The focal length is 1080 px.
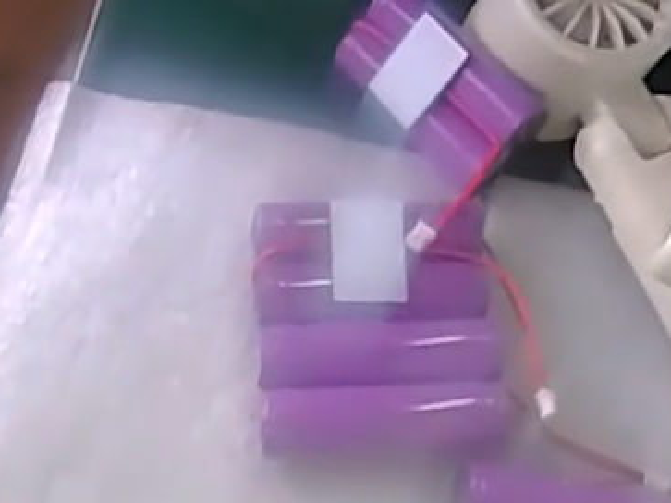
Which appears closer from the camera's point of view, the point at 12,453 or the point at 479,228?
the point at 12,453

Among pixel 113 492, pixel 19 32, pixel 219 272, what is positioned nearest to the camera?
pixel 113 492

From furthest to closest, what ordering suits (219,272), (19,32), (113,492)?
1. (19,32)
2. (219,272)
3. (113,492)

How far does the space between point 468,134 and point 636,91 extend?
0.052 meters

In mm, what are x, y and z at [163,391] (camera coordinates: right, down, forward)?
(-48, 39, 302)

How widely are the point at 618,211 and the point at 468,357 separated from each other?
0.064 m

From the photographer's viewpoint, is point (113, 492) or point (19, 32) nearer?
point (113, 492)

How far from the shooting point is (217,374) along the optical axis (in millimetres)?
306

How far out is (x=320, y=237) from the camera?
30.8 centimetres

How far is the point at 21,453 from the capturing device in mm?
289

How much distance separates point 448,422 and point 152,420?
0.265 feet

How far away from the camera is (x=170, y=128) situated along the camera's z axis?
33.9 centimetres

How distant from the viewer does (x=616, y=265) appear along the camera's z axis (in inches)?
13.17

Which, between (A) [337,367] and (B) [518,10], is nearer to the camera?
(A) [337,367]

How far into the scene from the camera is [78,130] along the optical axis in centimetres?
33.4

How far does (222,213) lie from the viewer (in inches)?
12.78

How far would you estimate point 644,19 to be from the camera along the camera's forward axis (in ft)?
1.076

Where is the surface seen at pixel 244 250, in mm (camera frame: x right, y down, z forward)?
(-27, 0, 319)

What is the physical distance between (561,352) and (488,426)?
0.137ft

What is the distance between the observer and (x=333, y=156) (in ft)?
1.103

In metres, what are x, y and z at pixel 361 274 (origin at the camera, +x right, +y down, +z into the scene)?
(0.007, 0.006, 0.303)

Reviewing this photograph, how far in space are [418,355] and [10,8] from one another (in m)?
0.492

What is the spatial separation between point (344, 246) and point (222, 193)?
0.046 meters
